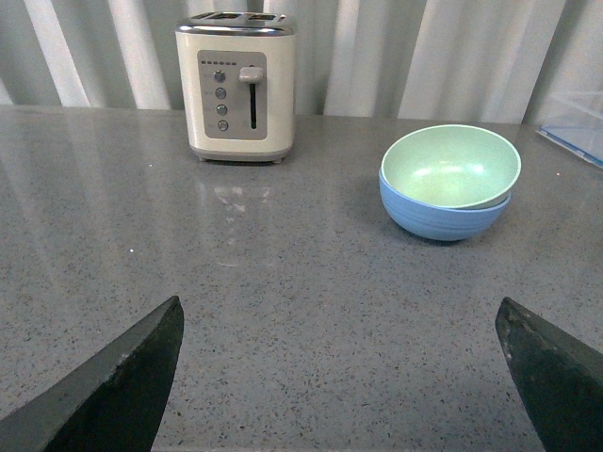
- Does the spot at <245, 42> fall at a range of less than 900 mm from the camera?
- yep
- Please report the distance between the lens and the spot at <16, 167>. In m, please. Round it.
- 0.52 m
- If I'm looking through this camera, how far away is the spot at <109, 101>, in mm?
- 778 mm
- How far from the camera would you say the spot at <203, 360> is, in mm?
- 260 mm
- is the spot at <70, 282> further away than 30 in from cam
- nope
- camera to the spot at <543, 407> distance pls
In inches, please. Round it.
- 3 in
